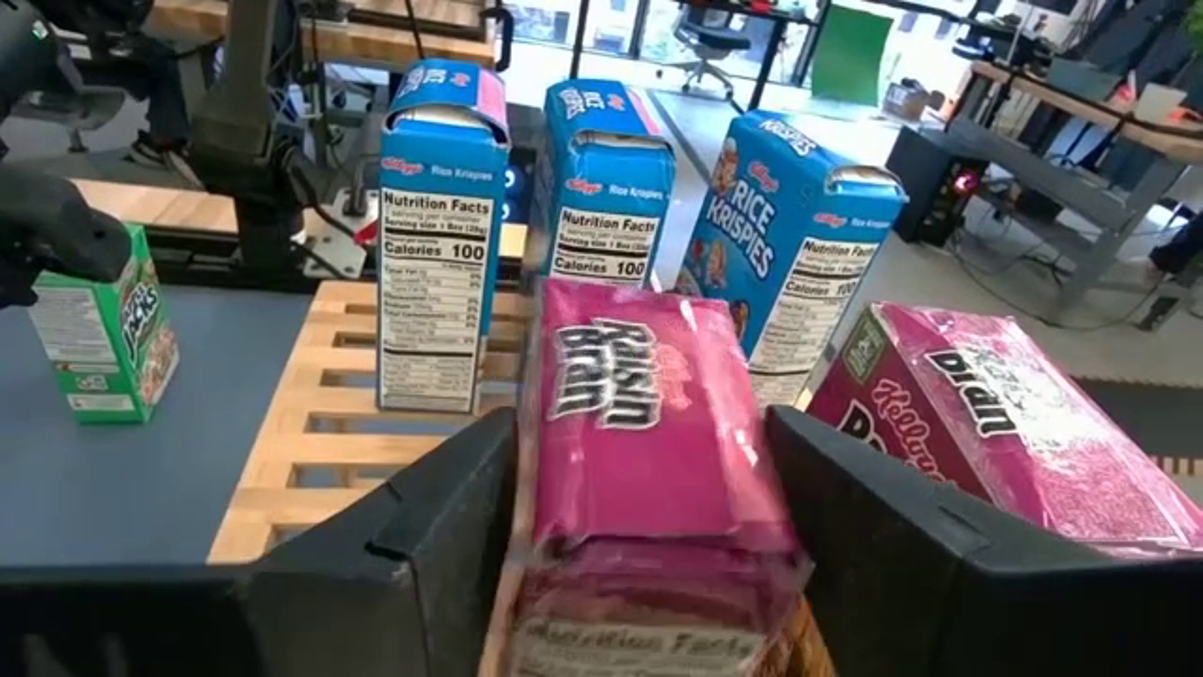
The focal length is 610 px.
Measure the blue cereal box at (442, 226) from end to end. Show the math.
Actual size ≈ 13.3 cm
Edge pixels: (436, 408), (448, 60)
Apparent size = √((448 - 436)² + (408 - 60)²) = 348 px
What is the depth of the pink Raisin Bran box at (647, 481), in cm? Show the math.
Actual size ≈ 3.5 cm
Edge pixels: (536, 477), (778, 487)
Apparent size = √((778 - 536)² + (487 - 477)²) = 242 px
Distance = focal length · actual size / apparent size = 610 · 3.5 / 242 = 8.8 cm
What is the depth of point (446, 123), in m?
0.189
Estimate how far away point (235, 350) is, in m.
0.506
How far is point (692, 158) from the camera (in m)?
3.590
